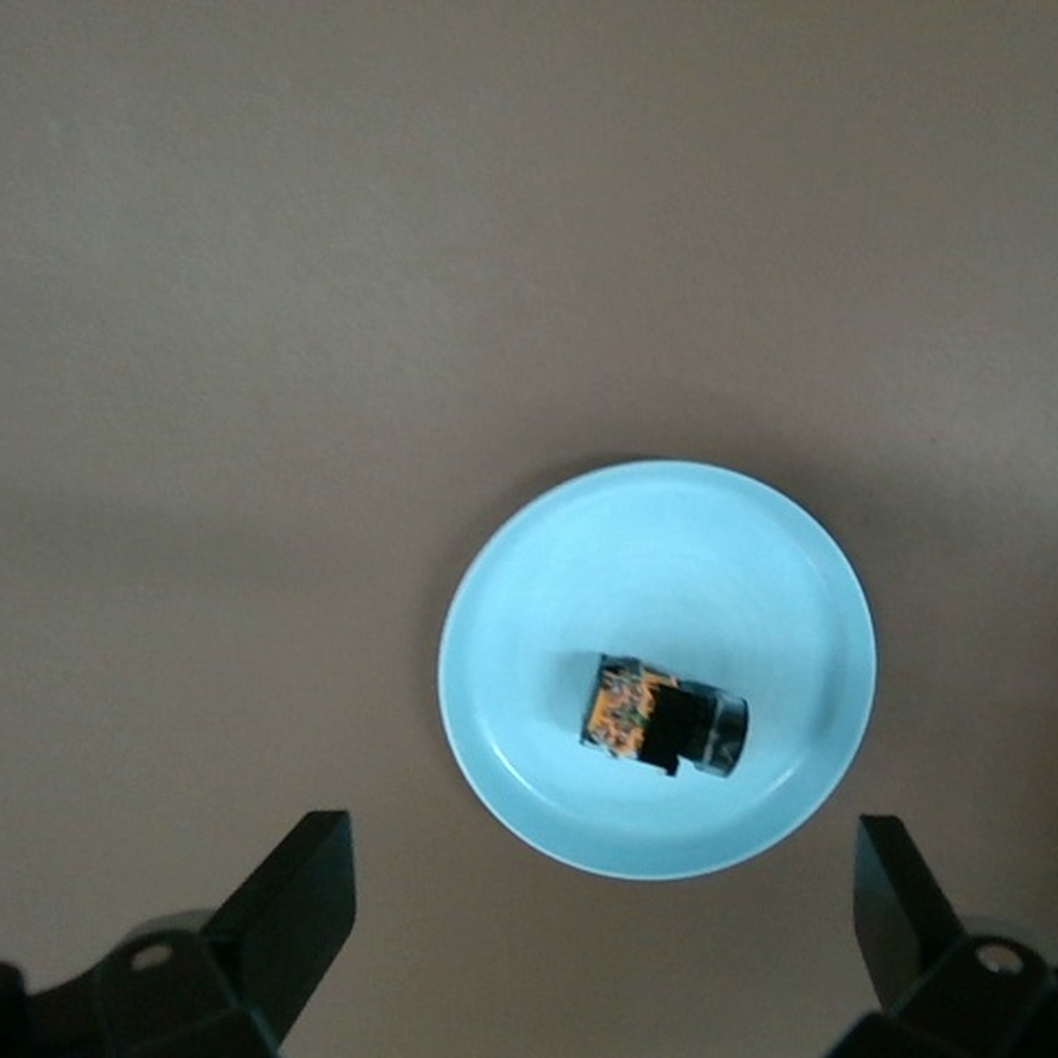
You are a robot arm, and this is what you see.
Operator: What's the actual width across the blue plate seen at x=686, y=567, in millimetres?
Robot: 186 mm wide.
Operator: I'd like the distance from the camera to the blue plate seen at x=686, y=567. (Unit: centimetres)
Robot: Around 37.1 cm.
